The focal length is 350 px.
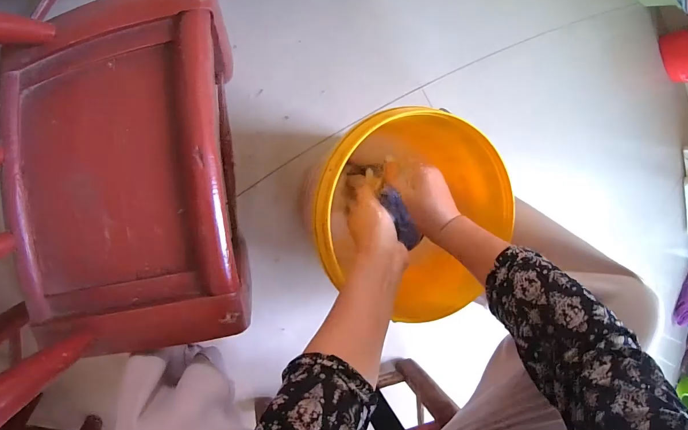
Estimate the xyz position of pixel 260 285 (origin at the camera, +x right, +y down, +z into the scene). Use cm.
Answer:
(-15.7, 12.9, 64.0)

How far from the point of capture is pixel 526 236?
43.2 centimetres

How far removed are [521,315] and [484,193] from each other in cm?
23.3

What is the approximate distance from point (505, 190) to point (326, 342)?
313 millimetres

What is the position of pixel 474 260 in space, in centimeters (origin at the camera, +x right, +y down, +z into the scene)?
(14.4, 4.8, 36.8)

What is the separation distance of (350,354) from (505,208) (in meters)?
0.297

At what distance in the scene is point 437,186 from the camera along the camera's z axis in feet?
1.339

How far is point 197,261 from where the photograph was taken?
1.038 feet

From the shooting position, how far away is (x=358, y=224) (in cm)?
40.4

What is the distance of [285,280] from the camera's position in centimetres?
65.3

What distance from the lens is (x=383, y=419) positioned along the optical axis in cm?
36.5

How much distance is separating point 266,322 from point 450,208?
1.369 ft

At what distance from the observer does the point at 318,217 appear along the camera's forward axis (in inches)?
15.69

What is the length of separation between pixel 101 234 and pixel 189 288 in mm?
111

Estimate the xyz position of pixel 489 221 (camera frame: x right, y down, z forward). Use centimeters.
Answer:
(21.8, 0.5, 50.0)

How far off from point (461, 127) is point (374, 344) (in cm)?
27.7

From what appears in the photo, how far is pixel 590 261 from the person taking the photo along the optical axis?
1.192 ft

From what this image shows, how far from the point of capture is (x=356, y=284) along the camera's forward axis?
357 mm
